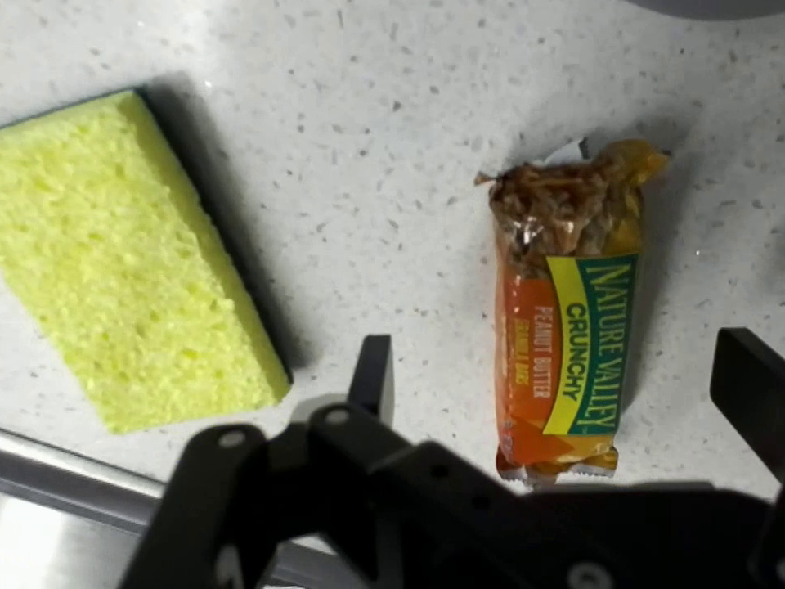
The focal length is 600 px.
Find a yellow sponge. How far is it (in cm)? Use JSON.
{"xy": [109, 262], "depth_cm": 18.3}
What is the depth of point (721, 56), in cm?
15.8
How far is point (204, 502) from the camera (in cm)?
9.0
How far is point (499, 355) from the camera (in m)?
0.19
